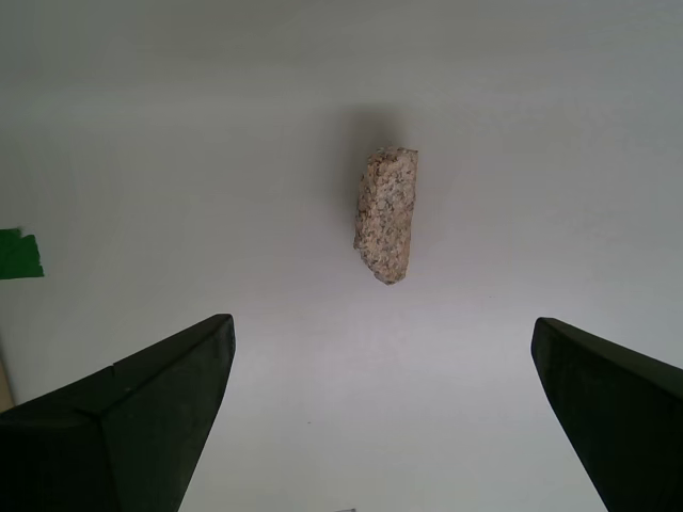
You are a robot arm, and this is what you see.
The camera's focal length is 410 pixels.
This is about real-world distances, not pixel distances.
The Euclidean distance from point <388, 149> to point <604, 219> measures 13.3 cm.
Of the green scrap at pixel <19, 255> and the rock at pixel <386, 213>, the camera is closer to the rock.
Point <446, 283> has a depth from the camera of 23.2 cm.
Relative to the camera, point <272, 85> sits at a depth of 19.6 cm.
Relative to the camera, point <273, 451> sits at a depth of 25.7 cm.
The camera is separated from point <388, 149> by 18.0 cm.
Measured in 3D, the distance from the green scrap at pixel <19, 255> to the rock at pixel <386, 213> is 18.5 cm.
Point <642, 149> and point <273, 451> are 26.9 cm apart.
